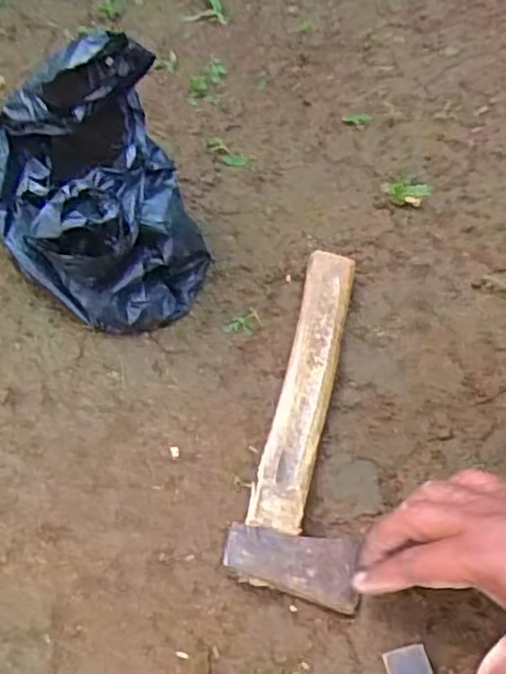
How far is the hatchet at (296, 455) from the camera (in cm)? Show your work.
Opposite edges: (316, 251), (321, 606)
Physical span ≈ 25.9 cm
Span in pixels = √((321 - 316)² + (606 - 251)²) = 355 px
Focal length ≈ 700 px
Distance from the camera = focal length · physical span / span in pixels = 700 · 25.9 / 355 = 51.1 cm
